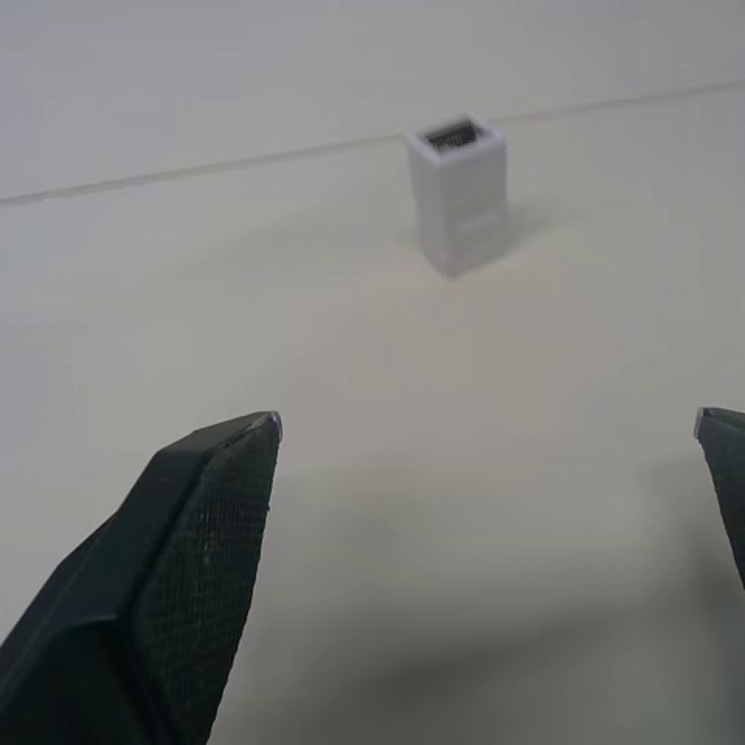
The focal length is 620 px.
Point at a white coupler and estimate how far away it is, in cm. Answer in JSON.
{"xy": [458, 190], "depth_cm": 15.2}
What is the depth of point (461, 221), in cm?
15.9
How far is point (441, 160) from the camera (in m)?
0.148
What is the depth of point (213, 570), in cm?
7.2
